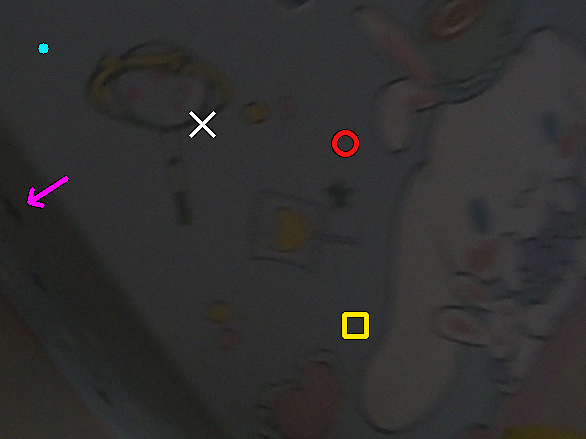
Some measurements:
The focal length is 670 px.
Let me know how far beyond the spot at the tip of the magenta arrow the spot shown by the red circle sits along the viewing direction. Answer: about 2.5 centimetres
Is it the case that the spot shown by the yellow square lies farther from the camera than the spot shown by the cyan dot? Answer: yes
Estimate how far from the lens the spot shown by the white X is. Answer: about 9.6 centimetres
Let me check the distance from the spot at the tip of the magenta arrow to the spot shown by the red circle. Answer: about 5.3 centimetres
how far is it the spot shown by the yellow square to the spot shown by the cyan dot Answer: about 6.7 centimetres
